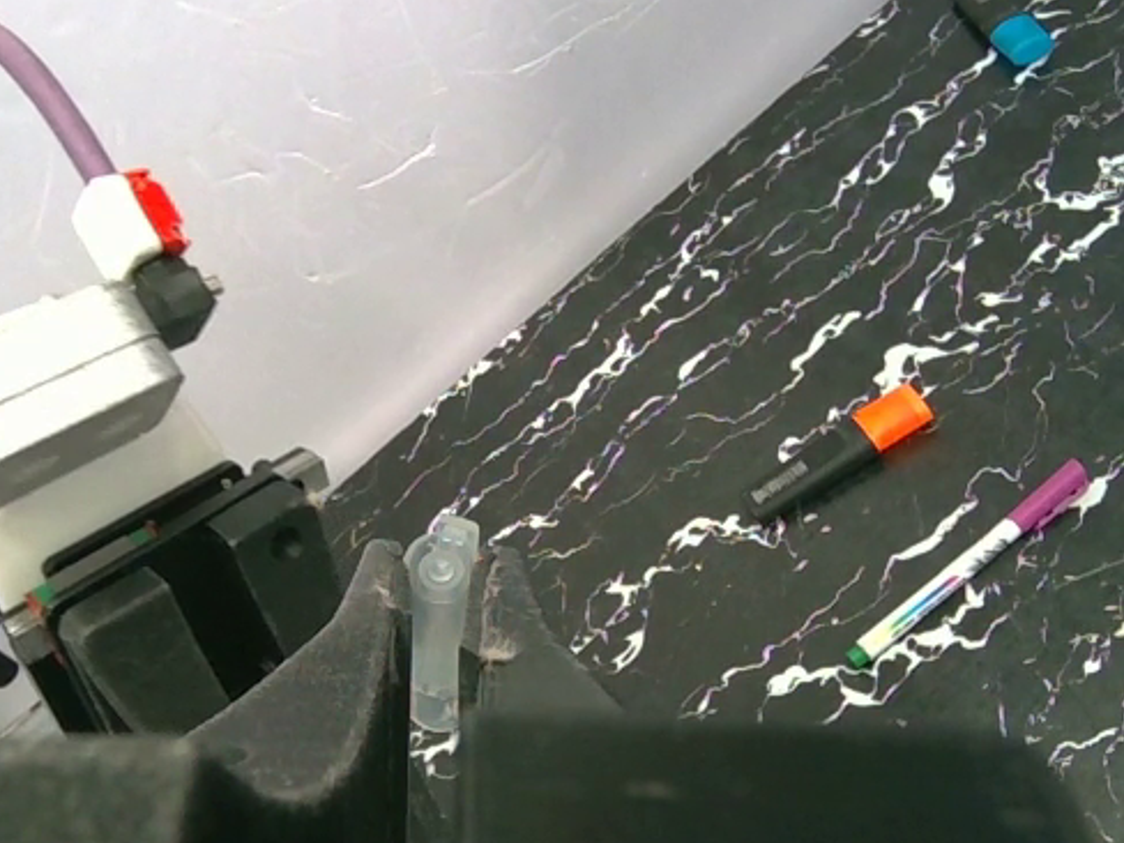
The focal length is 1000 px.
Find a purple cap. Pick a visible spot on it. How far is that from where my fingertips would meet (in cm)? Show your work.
Where the fingertips would meet: pixel (450, 569), depth ≈ 14.9 cm
Purple cap: pixel (1053, 496), depth ≈ 46.3 cm
Ahead = object depth - fingertip depth = 46.3 - 14.9 = 31.4 cm
Right of the fingertips ≈ 26.4 cm
Down from the fingertips ≈ 0.4 cm
Total distance = sqrt(ahead^2 + right^2 + down^2) = sqrt(31.4^2 + 26.4^2 + 0.4^2) = 41.0 cm
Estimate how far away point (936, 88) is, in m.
0.669
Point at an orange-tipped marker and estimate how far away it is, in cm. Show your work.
Pixel: (844, 452)
Edge pixels: (751, 517), (920, 397)
Size in pixels = sqrt((920 - 751)^2 + (517 - 397)^2) = 207 px
True size ≈ 10.8 cm
Depth = focal length * true size / size in pixels = 1000 * 10.8 / 207 = 52.2 cm
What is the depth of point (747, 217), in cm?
68.9
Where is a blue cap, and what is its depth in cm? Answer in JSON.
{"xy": [1021, 38], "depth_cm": 63.8}
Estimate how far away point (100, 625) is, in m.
0.200
